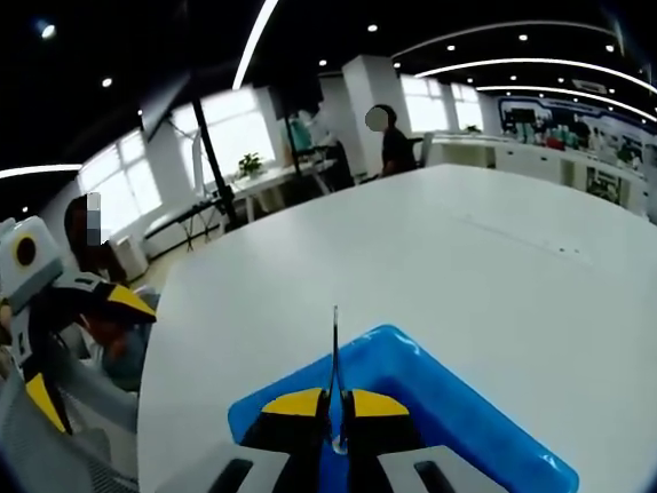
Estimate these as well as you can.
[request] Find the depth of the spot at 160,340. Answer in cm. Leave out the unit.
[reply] 27.3
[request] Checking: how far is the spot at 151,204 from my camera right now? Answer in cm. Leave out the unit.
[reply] 325.1
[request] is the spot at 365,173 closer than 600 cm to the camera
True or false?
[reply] True
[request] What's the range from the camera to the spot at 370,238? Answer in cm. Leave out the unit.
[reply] 41.6
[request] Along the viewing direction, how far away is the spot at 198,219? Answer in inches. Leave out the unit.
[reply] 142.0
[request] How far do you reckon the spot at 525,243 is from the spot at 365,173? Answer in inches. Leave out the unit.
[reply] 176.6
